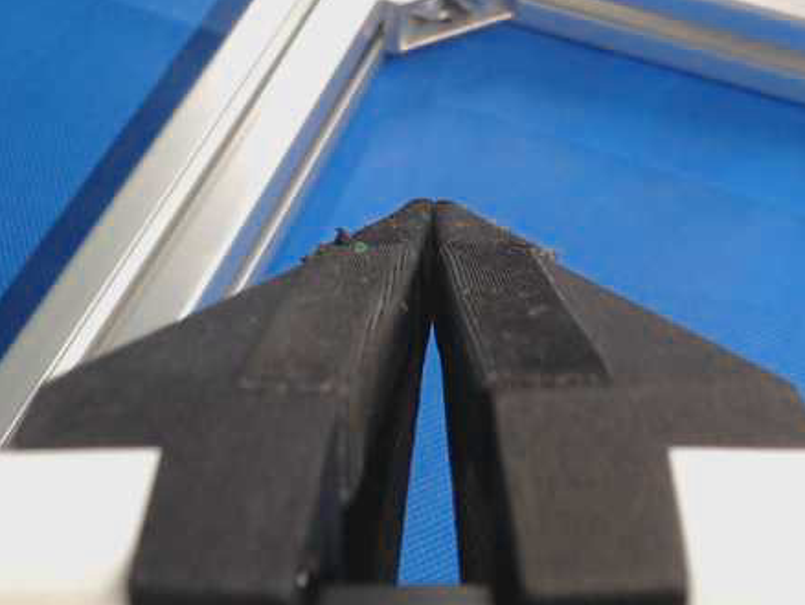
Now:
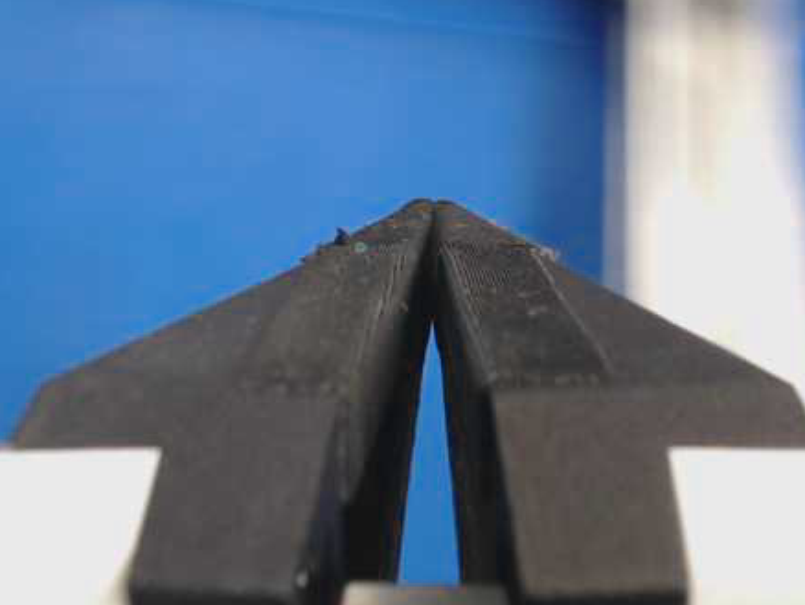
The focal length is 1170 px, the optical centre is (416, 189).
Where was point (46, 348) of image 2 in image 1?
hidden
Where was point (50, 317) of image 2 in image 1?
hidden
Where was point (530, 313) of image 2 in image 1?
on the gripper
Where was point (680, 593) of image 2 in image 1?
on the gripper
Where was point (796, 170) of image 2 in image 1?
out of view
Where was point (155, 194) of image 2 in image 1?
hidden
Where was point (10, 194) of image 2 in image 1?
hidden
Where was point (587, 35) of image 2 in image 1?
out of view
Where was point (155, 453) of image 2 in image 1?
on the gripper
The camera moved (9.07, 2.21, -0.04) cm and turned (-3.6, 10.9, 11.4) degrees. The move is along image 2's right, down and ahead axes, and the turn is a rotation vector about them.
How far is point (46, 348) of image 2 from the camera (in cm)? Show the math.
Same point in image 1: hidden, so can't triangulate
Estimated depth ≈ 24.7 cm
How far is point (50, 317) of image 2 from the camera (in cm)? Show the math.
Same point in image 1: hidden, so can't triangulate
Estimated depth ≈ 25.1 cm
